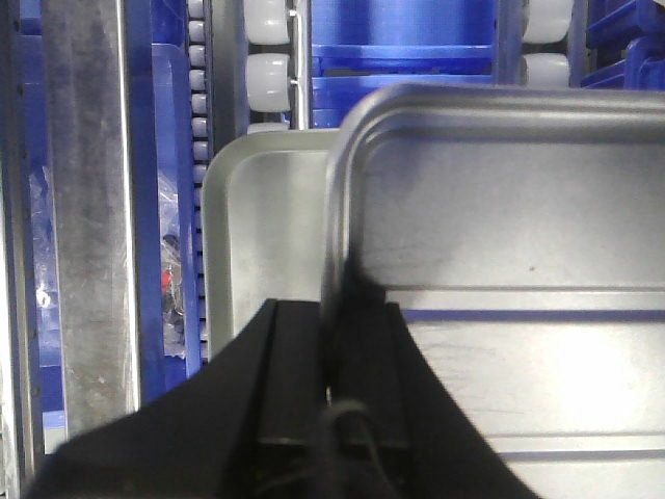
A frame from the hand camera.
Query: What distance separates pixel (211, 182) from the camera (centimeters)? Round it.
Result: 25 cm.
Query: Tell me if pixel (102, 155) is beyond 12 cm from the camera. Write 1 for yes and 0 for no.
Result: 1
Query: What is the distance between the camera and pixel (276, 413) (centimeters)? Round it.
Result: 8 cm.
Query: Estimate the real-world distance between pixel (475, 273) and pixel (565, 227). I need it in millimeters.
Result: 26 mm.
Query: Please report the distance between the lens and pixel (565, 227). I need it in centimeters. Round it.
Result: 13 cm.
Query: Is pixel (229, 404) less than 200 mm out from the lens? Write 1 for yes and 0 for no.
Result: 1
